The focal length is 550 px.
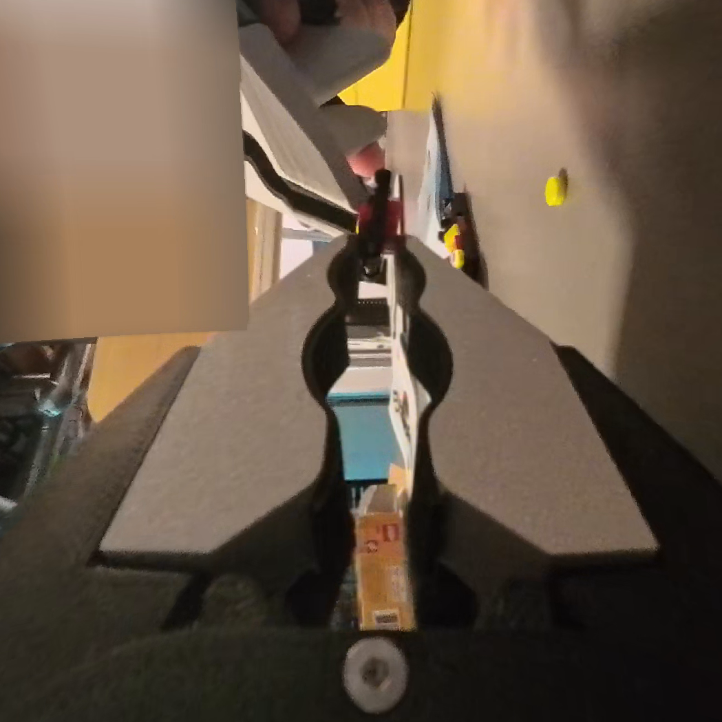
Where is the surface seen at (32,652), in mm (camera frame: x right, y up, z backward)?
(-32, -28, -60)

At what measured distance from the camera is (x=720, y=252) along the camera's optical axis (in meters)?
0.085

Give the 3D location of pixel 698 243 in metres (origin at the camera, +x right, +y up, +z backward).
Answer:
(0.058, 0.021, -0.090)

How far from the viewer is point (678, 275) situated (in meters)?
0.097

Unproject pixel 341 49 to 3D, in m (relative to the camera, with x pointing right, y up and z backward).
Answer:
(-0.006, 0.103, -0.170)

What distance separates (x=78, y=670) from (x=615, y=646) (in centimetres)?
5.1

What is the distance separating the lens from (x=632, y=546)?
0.067 metres

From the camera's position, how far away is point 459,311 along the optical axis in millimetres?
103

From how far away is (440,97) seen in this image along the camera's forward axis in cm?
34.3

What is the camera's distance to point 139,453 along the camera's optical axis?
0.079 meters

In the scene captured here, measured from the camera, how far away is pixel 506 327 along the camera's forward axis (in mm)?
99

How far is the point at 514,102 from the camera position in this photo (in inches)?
7.34

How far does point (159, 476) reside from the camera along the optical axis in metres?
0.076
